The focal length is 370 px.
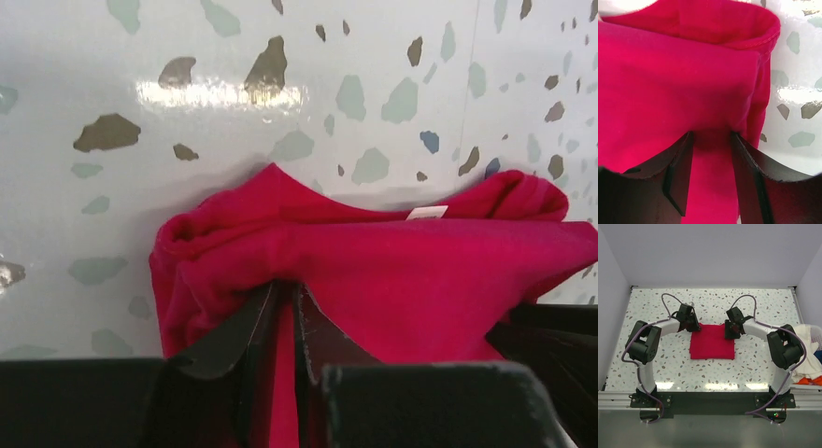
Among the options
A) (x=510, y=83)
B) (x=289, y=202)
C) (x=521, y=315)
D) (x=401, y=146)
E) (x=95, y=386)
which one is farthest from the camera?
(x=521, y=315)

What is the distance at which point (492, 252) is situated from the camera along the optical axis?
0.18 meters

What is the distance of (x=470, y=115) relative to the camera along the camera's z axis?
0.19 metres

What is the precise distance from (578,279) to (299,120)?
303 mm

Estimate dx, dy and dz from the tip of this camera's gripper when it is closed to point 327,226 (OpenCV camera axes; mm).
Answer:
(17, -25, 1)

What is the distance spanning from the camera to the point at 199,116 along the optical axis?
0.12 meters

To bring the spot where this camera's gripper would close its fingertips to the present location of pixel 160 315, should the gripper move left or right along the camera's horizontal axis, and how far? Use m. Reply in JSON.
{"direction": "left", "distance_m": 0.044}

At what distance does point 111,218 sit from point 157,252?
0.060ft

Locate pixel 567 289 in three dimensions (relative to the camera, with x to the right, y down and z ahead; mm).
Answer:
(222, 53, 304)

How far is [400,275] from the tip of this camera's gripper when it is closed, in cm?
5.6

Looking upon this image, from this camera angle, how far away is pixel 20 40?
97 millimetres

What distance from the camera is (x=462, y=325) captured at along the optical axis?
0.675ft

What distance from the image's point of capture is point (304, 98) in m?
0.14

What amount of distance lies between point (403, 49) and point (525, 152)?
0.12 meters

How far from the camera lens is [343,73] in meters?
0.15

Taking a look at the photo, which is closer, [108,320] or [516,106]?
[108,320]

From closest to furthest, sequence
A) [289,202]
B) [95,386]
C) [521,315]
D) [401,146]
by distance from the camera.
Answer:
[95,386] → [289,202] → [401,146] → [521,315]

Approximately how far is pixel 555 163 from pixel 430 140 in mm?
124

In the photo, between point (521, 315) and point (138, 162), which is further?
point (521, 315)

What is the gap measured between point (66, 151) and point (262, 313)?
7.6 cm

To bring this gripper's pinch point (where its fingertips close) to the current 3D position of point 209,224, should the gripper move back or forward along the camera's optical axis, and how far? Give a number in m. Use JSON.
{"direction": "back", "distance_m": 0.021}

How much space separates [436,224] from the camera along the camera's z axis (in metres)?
0.18

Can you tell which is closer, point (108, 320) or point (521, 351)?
point (108, 320)

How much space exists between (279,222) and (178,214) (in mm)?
38

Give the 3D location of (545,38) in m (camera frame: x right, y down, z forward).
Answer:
(0.136, -0.107, 0.204)

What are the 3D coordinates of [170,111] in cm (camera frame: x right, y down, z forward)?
(-4.5, -3.8, 12.0)

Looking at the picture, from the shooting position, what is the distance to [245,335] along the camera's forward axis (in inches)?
3.49
